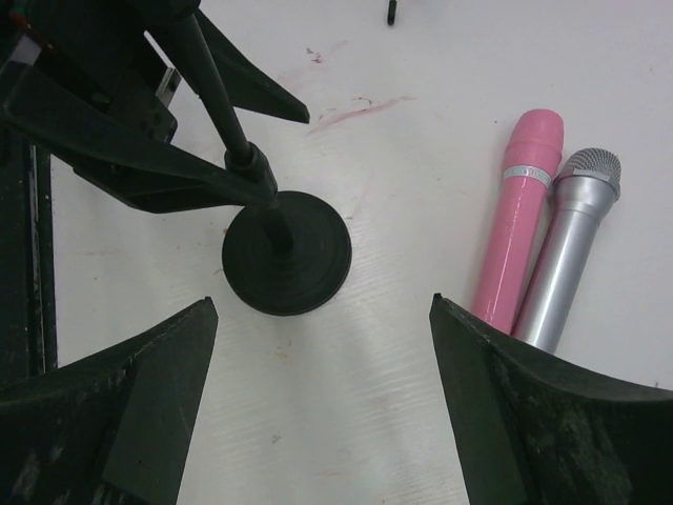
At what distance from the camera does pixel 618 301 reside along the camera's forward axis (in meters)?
0.330

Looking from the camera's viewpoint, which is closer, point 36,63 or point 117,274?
point 36,63

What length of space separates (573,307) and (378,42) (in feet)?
1.062

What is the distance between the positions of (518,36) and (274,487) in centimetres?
48.2

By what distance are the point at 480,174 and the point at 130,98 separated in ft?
0.947

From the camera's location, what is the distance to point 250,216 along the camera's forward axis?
0.358 m

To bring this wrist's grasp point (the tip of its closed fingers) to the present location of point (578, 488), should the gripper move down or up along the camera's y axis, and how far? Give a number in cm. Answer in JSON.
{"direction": "down", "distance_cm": 1.7}

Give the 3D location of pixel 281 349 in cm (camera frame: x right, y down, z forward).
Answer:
(-4.6, 7.5, 32.8)

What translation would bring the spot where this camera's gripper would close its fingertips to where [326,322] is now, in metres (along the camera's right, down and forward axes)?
(-0.004, 0.035, 0.185)

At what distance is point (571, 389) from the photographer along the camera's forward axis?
67mm

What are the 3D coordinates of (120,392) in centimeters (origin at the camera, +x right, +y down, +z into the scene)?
(-4.5, 2.9, 8.5)

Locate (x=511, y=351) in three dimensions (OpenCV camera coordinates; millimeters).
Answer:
(39, 22, 93)

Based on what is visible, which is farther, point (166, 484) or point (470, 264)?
point (470, 264)

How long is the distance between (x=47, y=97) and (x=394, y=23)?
0.387 meters

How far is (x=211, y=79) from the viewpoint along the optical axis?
0.536ft

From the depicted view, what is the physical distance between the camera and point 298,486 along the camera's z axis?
294mm

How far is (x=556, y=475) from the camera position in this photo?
0.218 ft

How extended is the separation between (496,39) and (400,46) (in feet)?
0.336

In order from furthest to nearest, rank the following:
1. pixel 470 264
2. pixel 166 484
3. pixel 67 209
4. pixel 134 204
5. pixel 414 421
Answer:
pixel 67 209, pixel 470 264, pixel 414 421, pixel 134 204, pixel 166 484

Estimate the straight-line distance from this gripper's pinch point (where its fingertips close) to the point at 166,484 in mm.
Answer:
70

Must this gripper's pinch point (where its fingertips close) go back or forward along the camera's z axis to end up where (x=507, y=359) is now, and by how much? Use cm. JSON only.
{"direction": "back", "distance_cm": 6.0}

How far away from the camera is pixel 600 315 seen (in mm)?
327

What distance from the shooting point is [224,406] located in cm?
31.5

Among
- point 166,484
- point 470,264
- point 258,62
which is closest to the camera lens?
point 166,484

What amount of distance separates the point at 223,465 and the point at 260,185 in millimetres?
212

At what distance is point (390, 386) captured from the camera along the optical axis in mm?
315

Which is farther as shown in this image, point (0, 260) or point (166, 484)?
point (0, 260)
